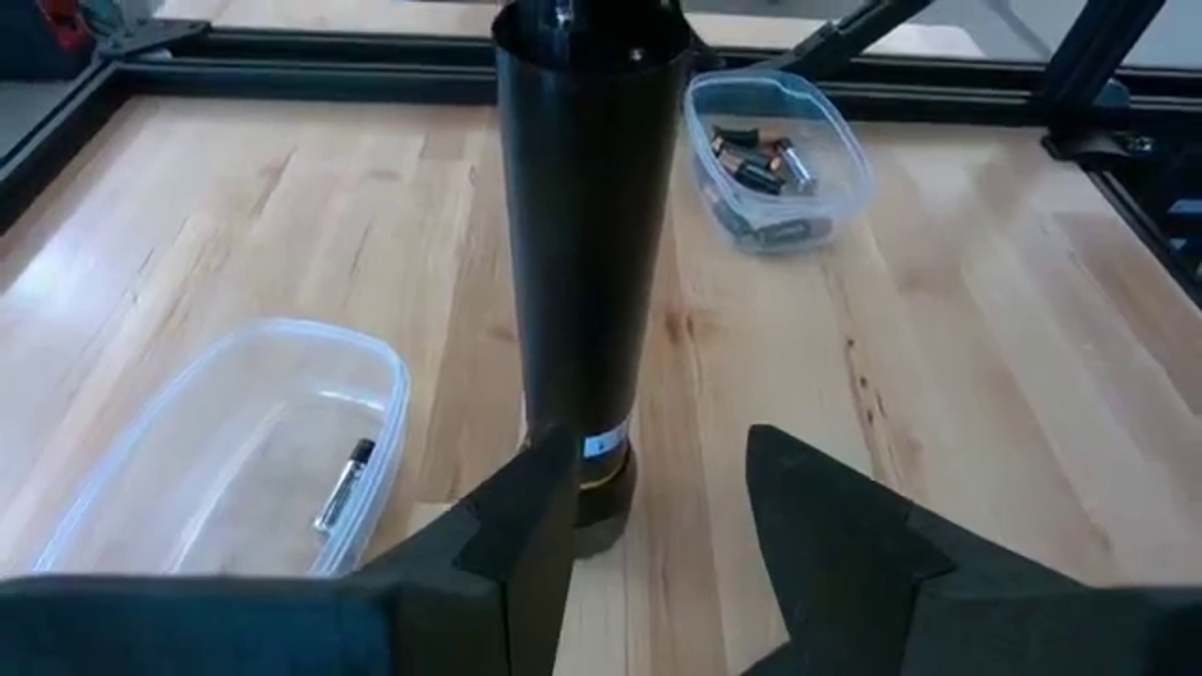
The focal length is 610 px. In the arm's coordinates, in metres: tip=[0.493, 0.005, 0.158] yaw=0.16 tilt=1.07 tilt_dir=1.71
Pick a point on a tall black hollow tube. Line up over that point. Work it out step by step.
Tall black hollow tube: at (590, 81)
Where the gripper would land: (618, 675)
Gap right in the picture ≈ -0.013 m
Gap up in the picture ≈ 0.043 m
Picture right, in the arm's axes = (cos(yaw), sin(yaw)) = (cos(0.16), sin(0.16)) = (0.987, 0.159)
Picture up, in the arm's axes = (-sin(yaw), cos(yaw)) = (-0.159, 0.987)
Move = gap right × picture right + gap up × picture up = -0.013 × (0.987, 0.159) + 0.043 × (-0.159, 0.987) = (-0.020, 0.040) m
New position = tip + move = (0.493, 0.005) + (-0.020, 0.040) = (0.473, 0.045) m
Length of the move = √((-0.020)² + 0.040²) = 0.045 m
Lined up to begin with (within 0.02 m)? 0.045 ≥ 0.02, so no
